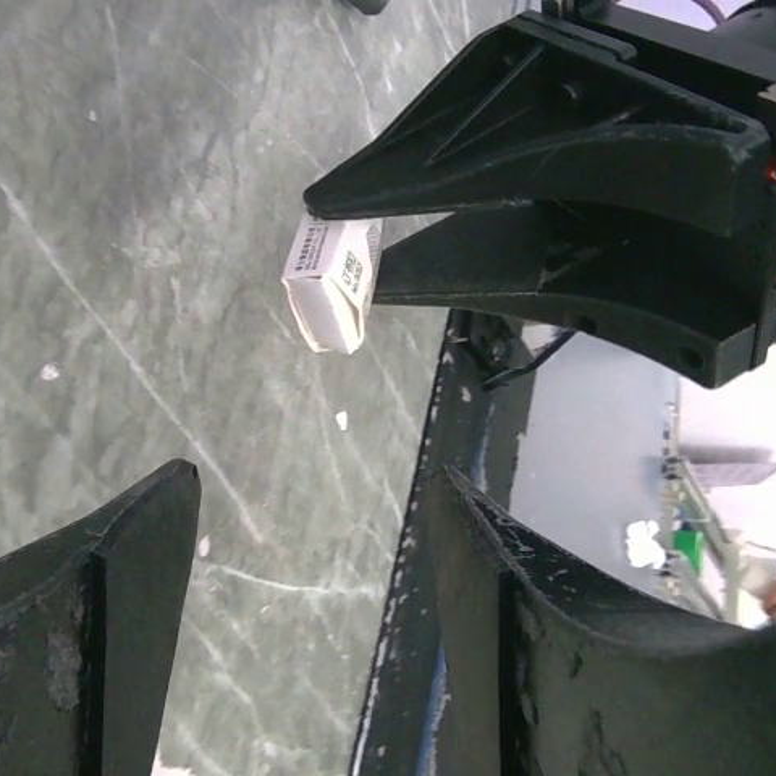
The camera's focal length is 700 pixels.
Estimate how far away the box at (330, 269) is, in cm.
20.8
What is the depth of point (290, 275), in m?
0.201
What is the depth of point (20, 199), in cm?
23.4
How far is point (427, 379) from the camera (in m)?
0.431
